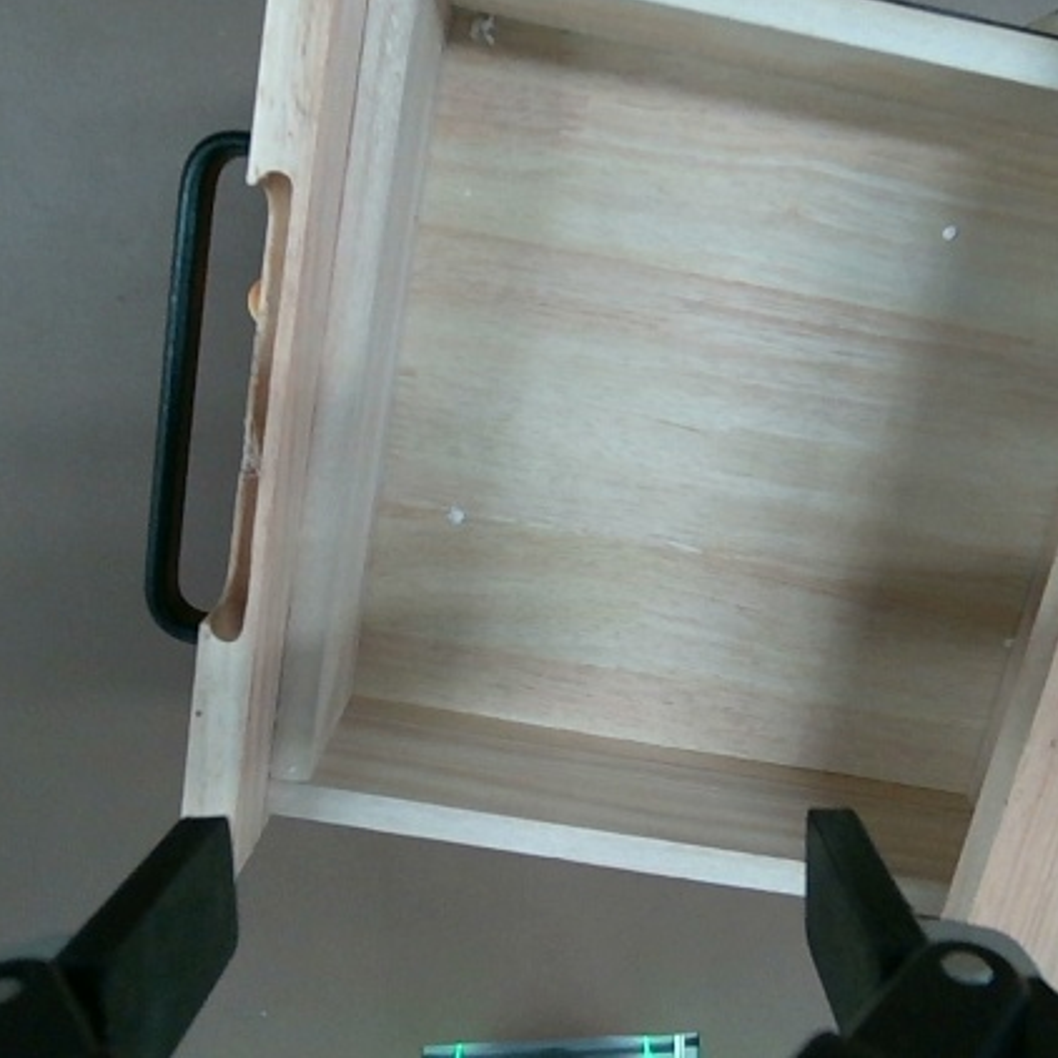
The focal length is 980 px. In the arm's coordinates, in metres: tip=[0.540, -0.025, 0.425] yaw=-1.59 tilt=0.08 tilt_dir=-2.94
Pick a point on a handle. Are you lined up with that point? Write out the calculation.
Handle: pixel (179, 394)
Going straight down, the gripper lands at: (541, 468)
Error right in the image ≈ -0.118 m
Error up in the image ≈ 0.038 m
Image right, in the arm's axes = (cos(yaw), sin(yaw)) = (cos(-1.59), sin(-1.59)) = (-0.019, -1.000)
Image up, in the arm's axes = (-sin(yaw), cos(yaw)) = (1.000, -0.019)
Move = error right × image right + error up × image up = -0.118 × (-0.019, -1.000) + 0.038 × (1.000, -0.019) = (0.040, 0.117) m
New position = tip + move = (0.540, -0.025) + (0.040, 0.117) = (0.580, 0.092) m
Length of the move = √(0.040² + 0.117²) = 0.124 m
Lined up (within 0.02 m)? 0.124 ≥ 0.02, so no
